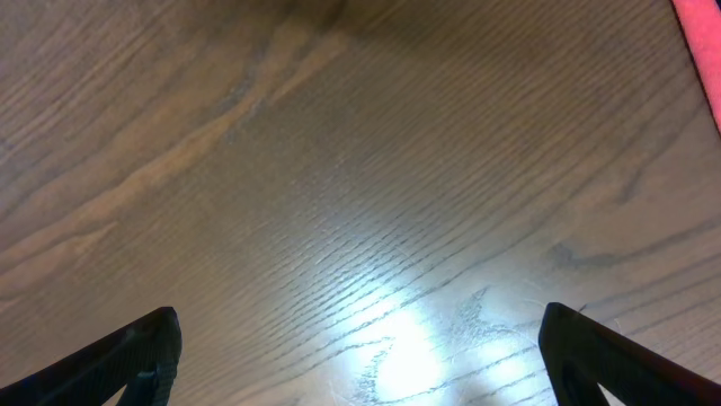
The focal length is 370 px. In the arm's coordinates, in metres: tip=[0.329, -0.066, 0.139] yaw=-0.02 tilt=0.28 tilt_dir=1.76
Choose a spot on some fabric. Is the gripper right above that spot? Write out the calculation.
Fabric: at (696, 32)
Spot straight below the gripper: (372, 219)
Offset right in the image ~ 0.183 m
Offset up in the image ~ 0.115 m
Image right, in the arm's axes = (cos(yaw), sin(yaw)) = (cos(-0.02), sin(-0.02)) = (1.000, -0.020)
Image up, in the arm's axes = (-sin(yaw), cos(yaw)) = (0.020, 1.000)
Move = offset right * image right + offset up * image up = 0.183 * (1.000, -0.020) + 0.115 * (0.020, 1.000) = (0.185, 0.111) m
Goal = tip + move = (0.329, -0.066) + (0.185, 0.111) = (0.514, 0.045) m
Distance to move = sqrt(0.185**2 + 0.111**2) = 0.216 m
Lined up (within 0.02 m)? 0.216 >= 0.02, so no
